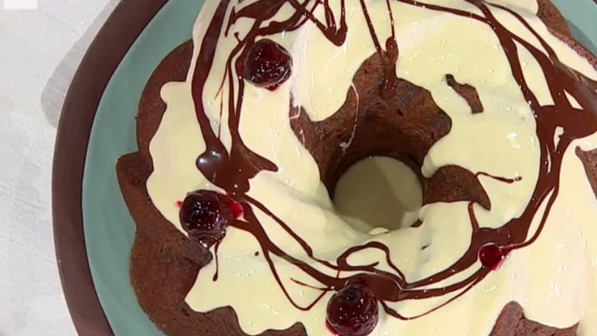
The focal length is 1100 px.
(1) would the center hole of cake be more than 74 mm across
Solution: no
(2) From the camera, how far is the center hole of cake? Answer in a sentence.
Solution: I'd say 537 mm.
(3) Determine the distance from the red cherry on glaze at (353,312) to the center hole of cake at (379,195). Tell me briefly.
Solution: About 107 mm apart.
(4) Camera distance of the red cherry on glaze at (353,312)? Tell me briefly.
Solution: About 440 mm from the camera.
